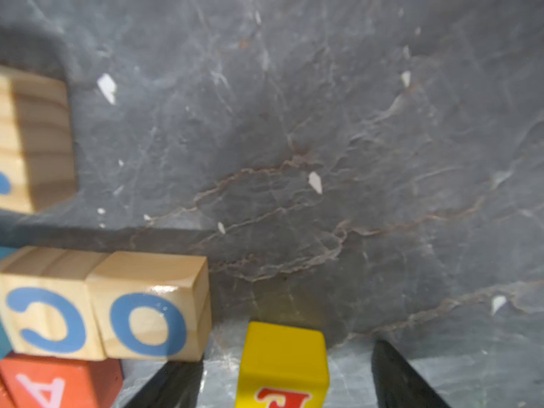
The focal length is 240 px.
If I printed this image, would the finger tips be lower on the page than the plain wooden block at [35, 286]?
Yes.

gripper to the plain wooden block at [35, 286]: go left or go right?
It's left for the plain wooden block at [35, 286].

